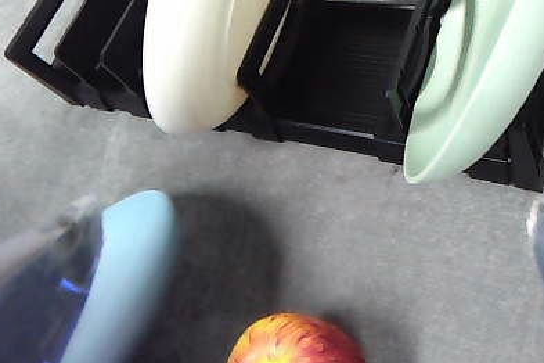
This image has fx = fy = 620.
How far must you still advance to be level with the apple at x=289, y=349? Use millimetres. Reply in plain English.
Along where the gripper points, the separation between its tips and the apple at x=289, y=349 is 120 millimetres.

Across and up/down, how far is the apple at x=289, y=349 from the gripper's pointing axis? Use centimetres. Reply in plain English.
To line the gripper up with the apple at x=289, y=349 in its own frame, it should move 1.5 centimetres left and 14.8 centimetres down.

